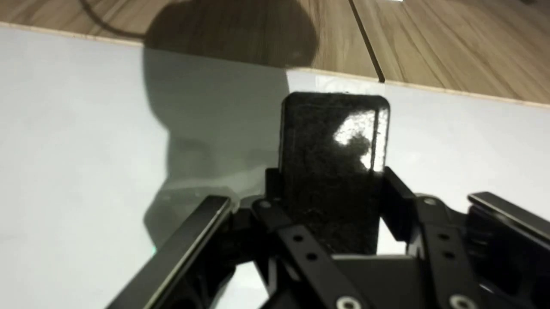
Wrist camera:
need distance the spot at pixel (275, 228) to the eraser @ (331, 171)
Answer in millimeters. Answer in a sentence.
The segment joining the spot at pixel (275, 228) and the eraser @ (331, 171) has a length of 64 mm.
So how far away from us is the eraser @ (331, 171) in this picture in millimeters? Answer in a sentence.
The eraser @ (331, 171) is at a depth of 157 mm.
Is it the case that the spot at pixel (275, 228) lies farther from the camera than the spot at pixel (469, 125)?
No
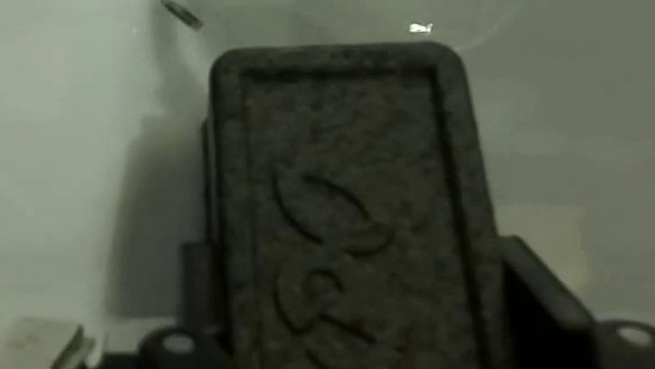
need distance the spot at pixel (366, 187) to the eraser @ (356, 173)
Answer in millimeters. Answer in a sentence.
The segment joining the spot at pixel (366, 187) and the eraser @ (356, 173) has a length of 4 mm.
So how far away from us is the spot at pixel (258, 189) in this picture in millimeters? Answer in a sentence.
The spot at pixel (258, 189) is at a depth of 156 mm.
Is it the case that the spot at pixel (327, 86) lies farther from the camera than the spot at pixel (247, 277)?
Yes
